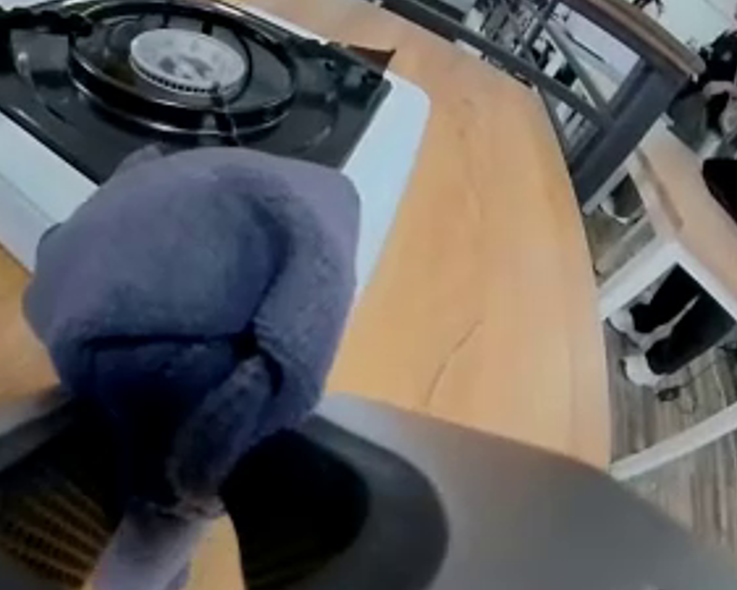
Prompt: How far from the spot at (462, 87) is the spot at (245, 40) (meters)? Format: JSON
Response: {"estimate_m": 0.454}

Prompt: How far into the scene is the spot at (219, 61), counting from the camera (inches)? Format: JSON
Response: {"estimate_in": 7.5}

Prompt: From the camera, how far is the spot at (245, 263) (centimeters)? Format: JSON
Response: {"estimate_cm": 7.5}

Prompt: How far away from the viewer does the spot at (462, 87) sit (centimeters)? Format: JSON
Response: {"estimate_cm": 57.9}

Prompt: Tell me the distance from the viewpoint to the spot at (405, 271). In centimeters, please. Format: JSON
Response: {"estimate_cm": 29.2}

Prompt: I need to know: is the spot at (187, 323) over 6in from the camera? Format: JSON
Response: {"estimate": false}

